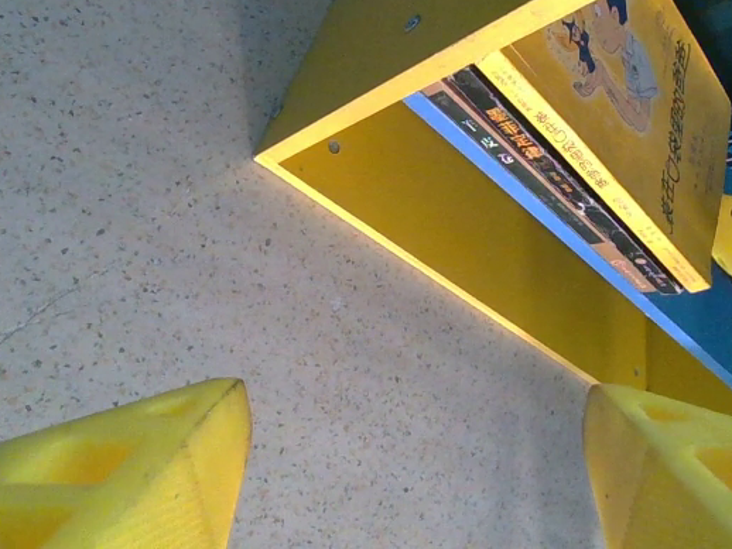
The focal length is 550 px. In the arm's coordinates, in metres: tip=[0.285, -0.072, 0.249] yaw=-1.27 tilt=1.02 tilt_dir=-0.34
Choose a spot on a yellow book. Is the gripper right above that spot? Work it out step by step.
Yellow book: pixel (614, 82)
Going straight down, the gripper lands at: (73, 380)
Offset right in the picture ≈ 0.180 m
Offset up in the picture ≈ 0.148 m
Picture right, in the arm's axes = (cos(yaw), sin(yaw)) = (cos(-1.27), sin(-1.27)) = (0.296, -0.955)
Picture up, in the arm's axes = (-sin(yaw), cos(yaw)) = (0.955, 0.296)
Move = offset right × picture right + offset up × picture up = 0.180 × (0.296, -0.955) + 0.148 × (0.955, 0.296) = (0.195, -0.128) m
New position = tip + move = (0.285, -0.072) + (0.195, -0.128) = (0.480, -0.200) m
Distance to move = √(0.195² + (-0.128)²) = 0.233 m
Lined up (within 0.02 m)? 0.233 ≥ 0.02, so no
